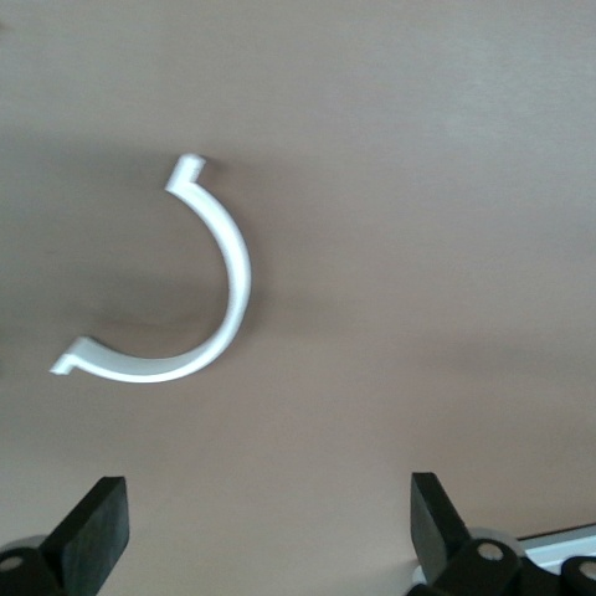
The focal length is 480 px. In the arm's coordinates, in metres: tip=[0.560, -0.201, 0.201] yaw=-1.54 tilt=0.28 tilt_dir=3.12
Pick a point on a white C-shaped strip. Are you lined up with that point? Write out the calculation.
White C-shaped strip: at (87, 354)
Spot straight below the gripper: (291, 285)
Gap right in the image ≈ -0.155 m
Gap up in the image ≈ -0.047 m
Image right, in the arm's axes = (cos(yaw), sin(yaw)) = (cos(-1.54), sin(-1.54)) = (0.031, -1.000)
Image up, in the arm's axes = (-sin(yaw), cos(yaw)) = (1.000, 0.031)
Move = gap right × image right + gap up × image up = -0.155 × (0.031, -1.000) + (-0.047) × (1.000, 0.031) = (-0.052, 0.154) m
New position = tip + move = (0.560, -0.201) + (-0.052, 0.154) = (0.508, -0.047) m
Distance to move = √((-0.052)² + 0.154²) = 0.163 m
Lined up (within 0.02 m)? 0.163 ≥ 0.02, so no
